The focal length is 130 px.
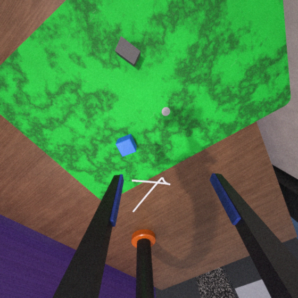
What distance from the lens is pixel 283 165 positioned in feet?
2.436

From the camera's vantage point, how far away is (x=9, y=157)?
1.003ft

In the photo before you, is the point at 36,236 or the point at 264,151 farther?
the point at 36,236

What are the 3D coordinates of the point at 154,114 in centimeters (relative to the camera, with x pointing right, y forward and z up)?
(1.1, 28.2, 7.8)

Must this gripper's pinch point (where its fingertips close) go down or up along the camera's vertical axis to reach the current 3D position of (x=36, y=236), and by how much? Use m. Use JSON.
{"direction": "down", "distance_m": 0.297}

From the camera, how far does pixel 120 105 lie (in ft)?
0.881

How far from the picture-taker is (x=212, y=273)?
1.591m

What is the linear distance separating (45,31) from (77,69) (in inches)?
2.62

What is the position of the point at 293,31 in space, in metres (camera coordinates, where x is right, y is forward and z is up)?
(0.385, 0.335, 0.314)

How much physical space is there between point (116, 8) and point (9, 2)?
0.538 ft

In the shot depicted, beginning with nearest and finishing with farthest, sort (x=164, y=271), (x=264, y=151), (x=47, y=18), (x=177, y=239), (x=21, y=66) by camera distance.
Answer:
1. (x=47, y=18)
2. (x=21, y=66)
3. (x=264, y=151)
4. (x=177, y=239)
5. (x=164, y=271)

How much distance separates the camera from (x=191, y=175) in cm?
36.6

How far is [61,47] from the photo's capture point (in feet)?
0.726

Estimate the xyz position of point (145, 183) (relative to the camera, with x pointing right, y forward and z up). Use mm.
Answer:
(-10, 368, -100)

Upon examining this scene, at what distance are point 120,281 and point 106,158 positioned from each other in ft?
2.249

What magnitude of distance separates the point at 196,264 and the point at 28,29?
0.960 m

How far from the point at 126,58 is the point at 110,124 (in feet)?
0.432

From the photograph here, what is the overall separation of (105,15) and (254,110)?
354 mm

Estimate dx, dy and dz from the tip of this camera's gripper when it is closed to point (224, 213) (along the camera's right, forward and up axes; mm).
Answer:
(258, 346, -209)

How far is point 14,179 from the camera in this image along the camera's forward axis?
0.333 metres

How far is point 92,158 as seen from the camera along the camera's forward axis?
0.321m

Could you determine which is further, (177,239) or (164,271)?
(164,271)

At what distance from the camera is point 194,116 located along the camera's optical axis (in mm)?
290

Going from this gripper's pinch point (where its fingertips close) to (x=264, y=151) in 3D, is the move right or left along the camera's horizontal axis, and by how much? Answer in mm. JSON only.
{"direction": "right", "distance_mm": 303}

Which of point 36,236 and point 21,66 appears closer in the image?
point 21,66

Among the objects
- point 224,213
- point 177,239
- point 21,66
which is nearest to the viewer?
point 21,66

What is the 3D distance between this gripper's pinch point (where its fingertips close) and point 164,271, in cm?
77.8
